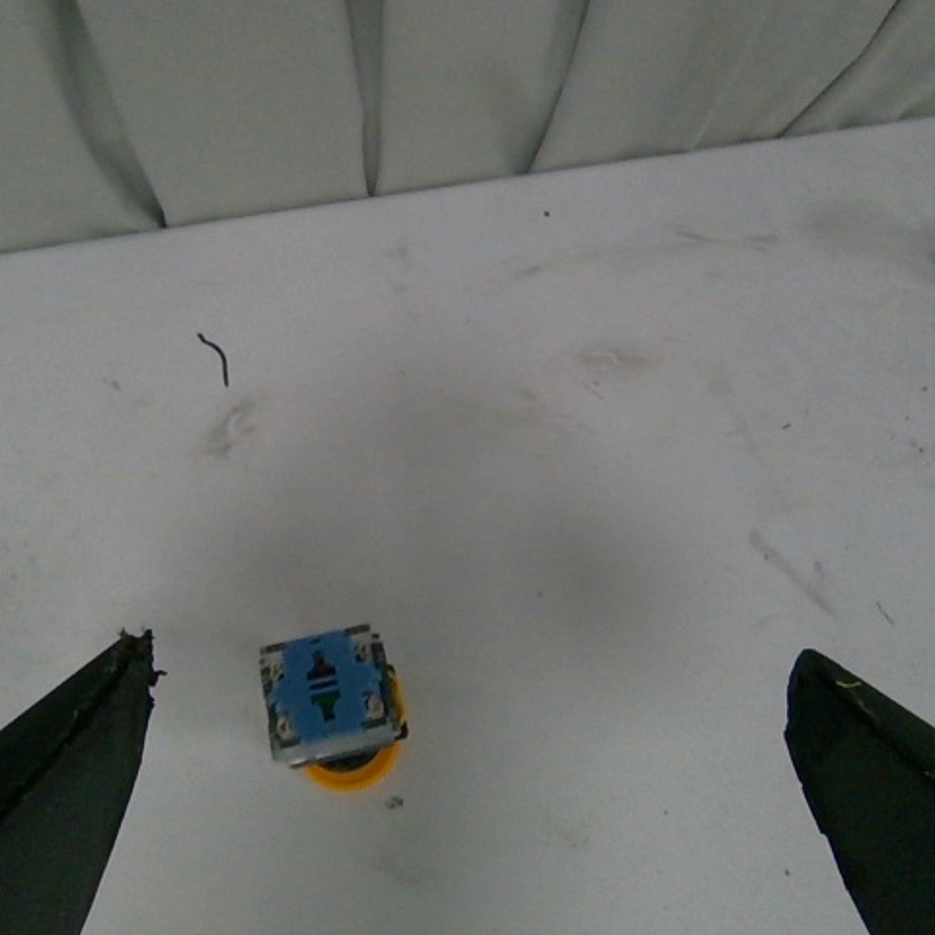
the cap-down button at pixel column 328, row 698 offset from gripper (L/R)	2.6 centimetres to the left
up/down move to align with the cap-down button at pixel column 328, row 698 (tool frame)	8.9 centimetres down
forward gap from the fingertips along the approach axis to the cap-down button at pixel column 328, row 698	7.6 centimetres
